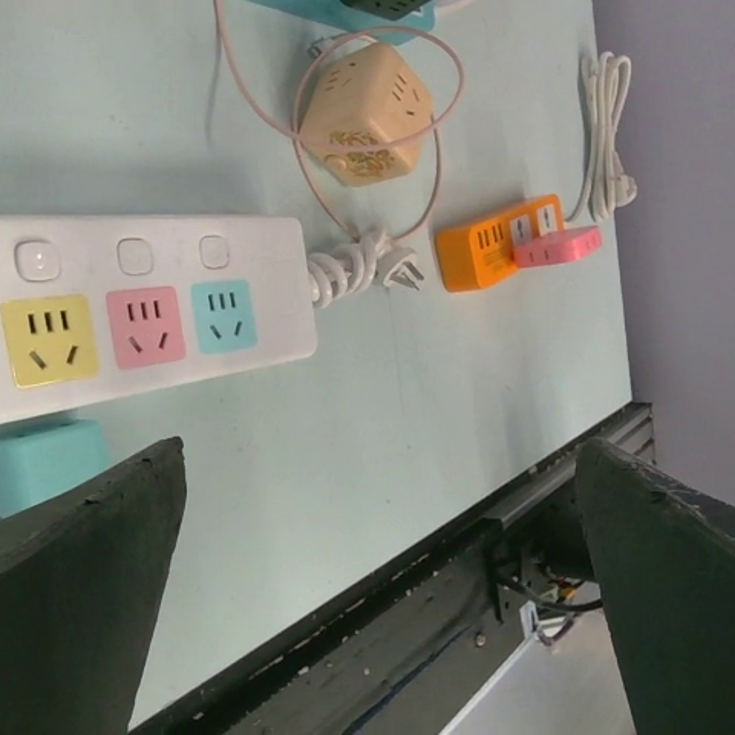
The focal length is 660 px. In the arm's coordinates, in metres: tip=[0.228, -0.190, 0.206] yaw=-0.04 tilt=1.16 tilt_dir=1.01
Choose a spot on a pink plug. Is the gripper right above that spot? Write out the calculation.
Pink plug: at (565, 245)
Where the gripper would land: (58, 433)
Offset right in the image ≈ 0.362 m
Offset up in the image ≈ 0.134 m
Image right, in the arm's axes = (cos(yaw), sin(yaw)) = (cos(-0.04), sin(-0.04)) = (0.999, -0.040)
Image up, in the arm's axes = (-sin(yaw), cos(yaw)) = (0.040, 0.999)
Move = offset right × image right + offset up × image up = 0.362 × (0.999, -0.040) + 0.134 × (0.040, 0.999) = (0.367, 0.119) m
New position = tip + move = (0.228, -0.190) + (0.367, 0.119) = (0.595, -0.071) m
Distance to move = √(0.367² + 0.119²) = 0.386 m
Lined up (within 0.02 m)? 0.386 ≥ 0.02, so no
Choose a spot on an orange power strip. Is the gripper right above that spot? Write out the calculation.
Orange power strip: at (475, 245)
Where the gripper would land: (58, 433)
Offset right in the image ≈ 0.299 m
Offset up in the image ≈ 0.129 m
Image right, in the arm's axes = (cos(yaw), sin(yaw)) = (cos(-0.04), sin(-0.04)) = (0.999, -0.040)
Image up, in the arm's axes = (-sin(yaw), cos(yaw)) = (0.040, 0.999)
Move = offset right × image right + offset up × image up = 0.299 × (0.999, -0.040) + 0.129 × (0.040, 0.999) = (0.304, 0.117) m
New position = tip + move = (0.228, -0.190) + (0.304, 0.117) = (0.532, -0.073) m
Distance to move = √(0.304² + 0.117²) = 0.326 m
Lined up (within 0.02 m)? 0.326 ≥ 0.02, so no
